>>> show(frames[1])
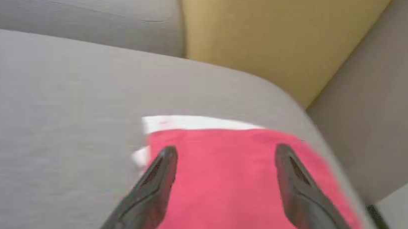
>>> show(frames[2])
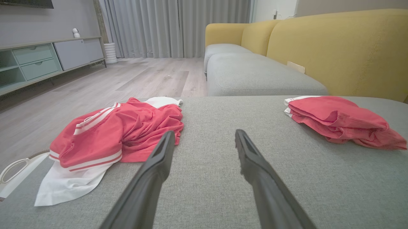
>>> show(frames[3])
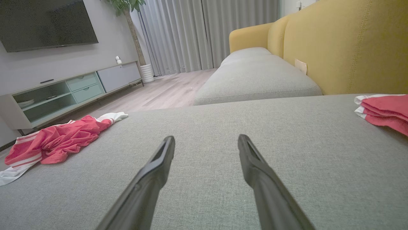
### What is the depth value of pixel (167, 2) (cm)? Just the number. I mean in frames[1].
54.9

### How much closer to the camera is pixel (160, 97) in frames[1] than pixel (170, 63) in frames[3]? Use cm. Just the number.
375.6

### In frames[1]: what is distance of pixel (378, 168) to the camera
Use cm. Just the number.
49.1

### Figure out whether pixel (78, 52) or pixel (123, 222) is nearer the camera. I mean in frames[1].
pixel (123, 222)

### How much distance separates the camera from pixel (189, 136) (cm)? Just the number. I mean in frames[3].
32.7

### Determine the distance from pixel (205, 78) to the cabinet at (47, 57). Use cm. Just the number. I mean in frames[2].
183.6

